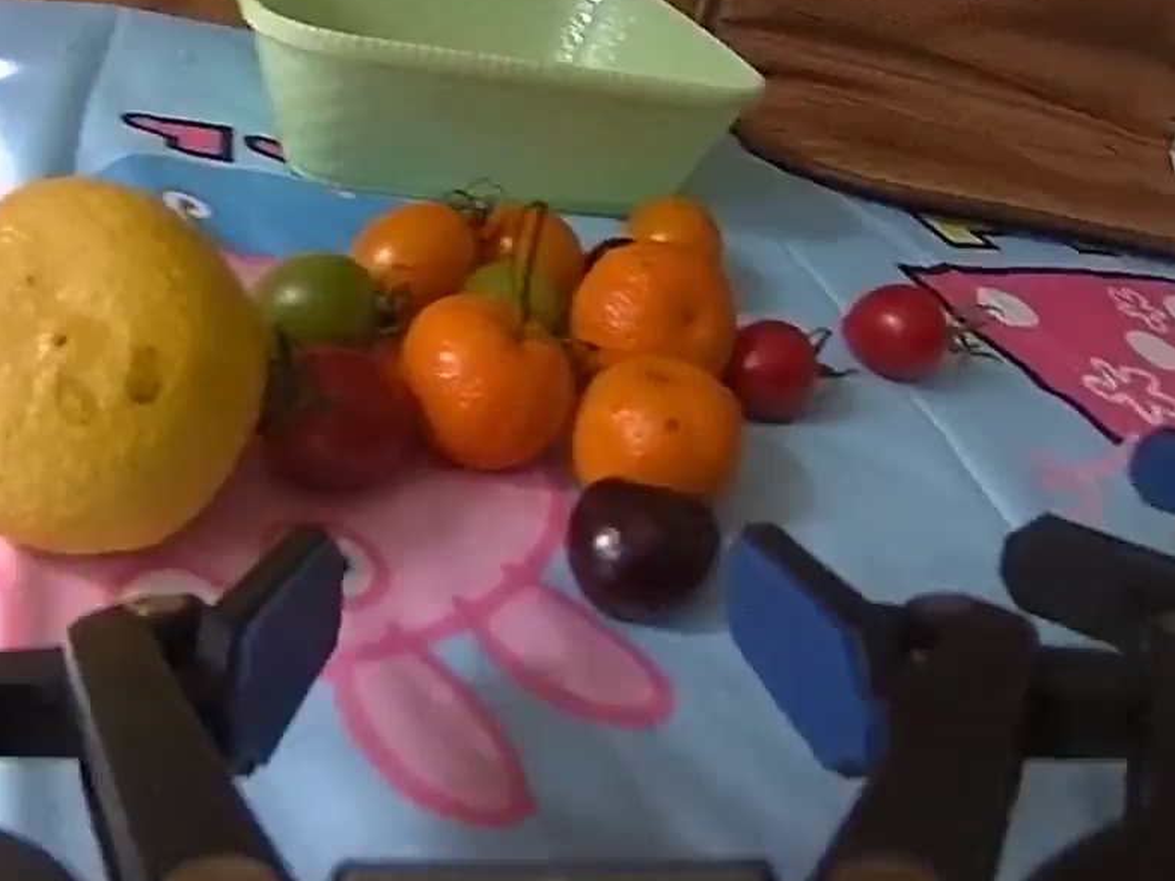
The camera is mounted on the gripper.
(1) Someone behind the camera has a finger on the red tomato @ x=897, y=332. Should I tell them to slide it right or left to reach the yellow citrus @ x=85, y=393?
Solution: left
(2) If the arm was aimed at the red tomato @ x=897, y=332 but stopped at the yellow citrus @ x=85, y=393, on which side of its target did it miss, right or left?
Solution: left
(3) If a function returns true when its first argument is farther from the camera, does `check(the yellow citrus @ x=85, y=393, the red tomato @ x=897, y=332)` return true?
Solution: no
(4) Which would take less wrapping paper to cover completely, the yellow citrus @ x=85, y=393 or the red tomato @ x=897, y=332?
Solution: the red tomato
